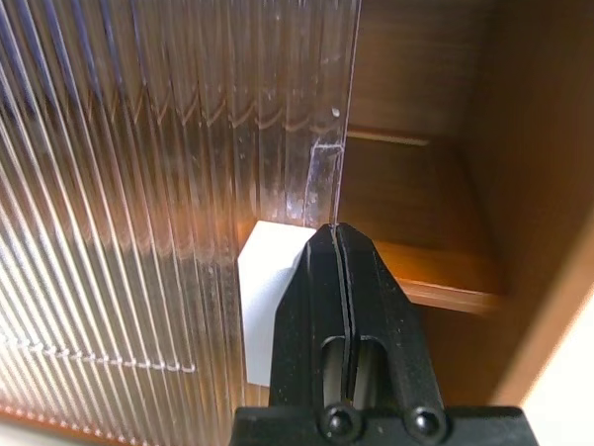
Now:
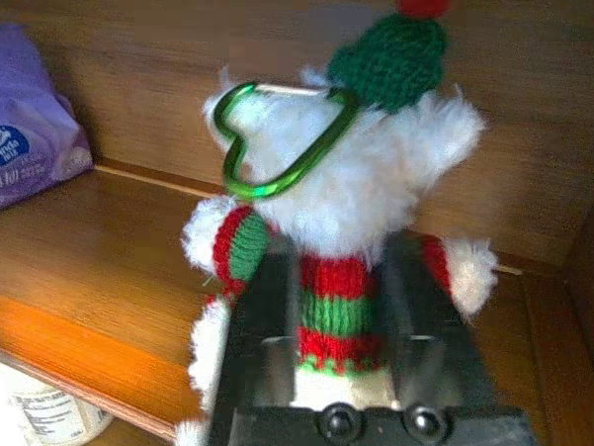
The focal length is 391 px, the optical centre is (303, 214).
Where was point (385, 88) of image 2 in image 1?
out of view
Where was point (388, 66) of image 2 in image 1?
out of view
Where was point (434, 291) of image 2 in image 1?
on the gripper
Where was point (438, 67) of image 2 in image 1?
out of view
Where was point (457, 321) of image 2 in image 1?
on the gripper
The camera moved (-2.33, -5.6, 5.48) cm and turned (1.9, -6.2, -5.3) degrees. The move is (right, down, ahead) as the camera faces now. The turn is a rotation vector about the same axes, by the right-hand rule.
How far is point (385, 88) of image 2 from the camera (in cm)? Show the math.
Match in image 1: out of view, so can't triangulate
Depth by eye ~ 9.9 cm
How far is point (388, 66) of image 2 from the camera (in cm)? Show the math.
Match in image 1: out of view, so can't triangulate
Depth by eye ~ 10.6 cm
